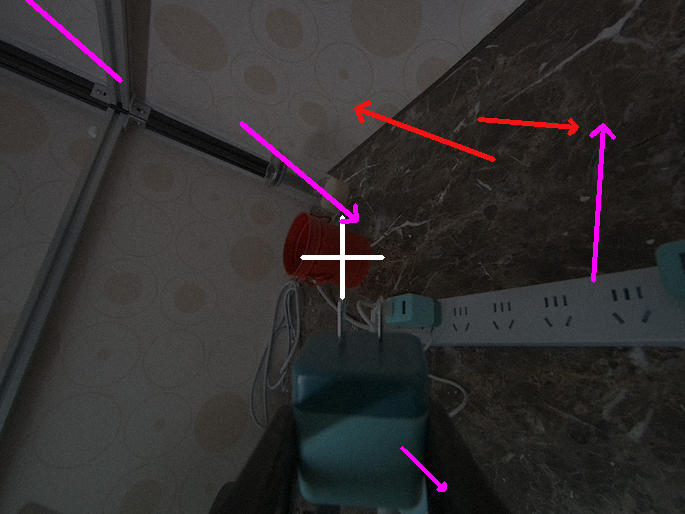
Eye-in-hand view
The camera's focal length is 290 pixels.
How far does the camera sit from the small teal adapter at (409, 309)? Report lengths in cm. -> 27.3 cm
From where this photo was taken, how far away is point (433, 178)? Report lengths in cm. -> 39.4 cm
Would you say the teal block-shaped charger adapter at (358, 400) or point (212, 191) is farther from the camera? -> Point (212, 191)
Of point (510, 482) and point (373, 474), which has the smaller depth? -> Point (373, 474)
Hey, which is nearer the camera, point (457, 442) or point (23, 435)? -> Point (457, 442)
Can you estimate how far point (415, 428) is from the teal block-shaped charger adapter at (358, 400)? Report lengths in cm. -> 1.8 cm
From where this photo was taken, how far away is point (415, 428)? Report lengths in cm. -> 8.2 cm
